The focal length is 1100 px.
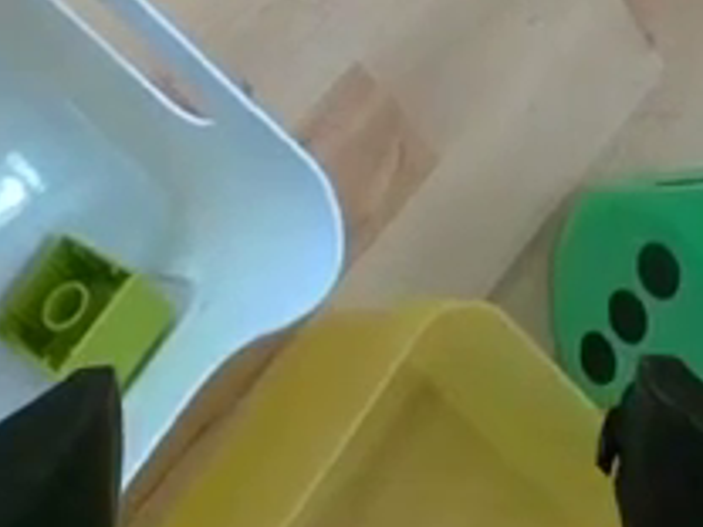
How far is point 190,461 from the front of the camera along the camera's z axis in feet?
1.026

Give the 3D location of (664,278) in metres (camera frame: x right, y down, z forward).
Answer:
(0.089, 0.004, 0.324)

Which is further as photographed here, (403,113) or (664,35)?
(664,35)

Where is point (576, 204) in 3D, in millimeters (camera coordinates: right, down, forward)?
(75, -20, 375)

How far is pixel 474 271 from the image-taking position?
14.12 inches

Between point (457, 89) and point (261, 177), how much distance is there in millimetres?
116

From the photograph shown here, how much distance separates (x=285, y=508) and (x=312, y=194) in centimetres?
7.4

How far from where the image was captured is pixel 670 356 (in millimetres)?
327

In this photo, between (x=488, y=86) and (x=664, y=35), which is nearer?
(x=488, y=86)

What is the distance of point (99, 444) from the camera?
9.1 cm

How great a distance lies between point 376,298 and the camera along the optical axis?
13.45 inches

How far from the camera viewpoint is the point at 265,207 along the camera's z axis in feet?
0.858

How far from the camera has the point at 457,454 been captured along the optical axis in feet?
1.176

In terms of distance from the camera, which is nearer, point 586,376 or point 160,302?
point 160,302

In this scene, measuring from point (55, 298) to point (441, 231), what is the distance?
0.133 m

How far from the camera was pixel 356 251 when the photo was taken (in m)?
0.336

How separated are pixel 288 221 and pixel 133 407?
6.0cm
